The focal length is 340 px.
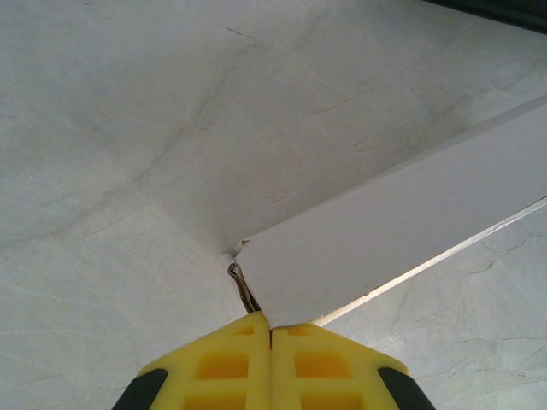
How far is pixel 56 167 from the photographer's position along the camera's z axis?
20.0cm

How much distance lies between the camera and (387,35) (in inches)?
9.48

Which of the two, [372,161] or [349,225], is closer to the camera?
[349,225]

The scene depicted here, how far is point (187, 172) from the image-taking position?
214 mm

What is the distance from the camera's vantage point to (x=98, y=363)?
0.204 metres

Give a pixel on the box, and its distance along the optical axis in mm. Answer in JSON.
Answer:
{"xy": [402, 222], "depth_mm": 109}

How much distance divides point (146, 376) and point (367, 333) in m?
0.207

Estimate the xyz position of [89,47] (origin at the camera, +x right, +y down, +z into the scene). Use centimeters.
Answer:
(-11.0, -9.7, 20.4)

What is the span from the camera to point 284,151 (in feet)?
0.742

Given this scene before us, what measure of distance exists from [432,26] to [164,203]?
0.232 meters

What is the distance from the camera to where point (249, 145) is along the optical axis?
222mm

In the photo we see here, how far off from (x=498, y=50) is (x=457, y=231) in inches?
9.25

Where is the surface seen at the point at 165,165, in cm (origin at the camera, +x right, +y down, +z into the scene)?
(-6.5, -2.6, 21.2)

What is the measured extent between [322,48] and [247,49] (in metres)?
0.053

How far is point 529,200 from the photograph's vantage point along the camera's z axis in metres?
0.108

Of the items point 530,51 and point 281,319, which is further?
point 530,51

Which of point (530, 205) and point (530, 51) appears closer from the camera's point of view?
point (530, 205)

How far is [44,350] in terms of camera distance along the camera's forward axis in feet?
0.650
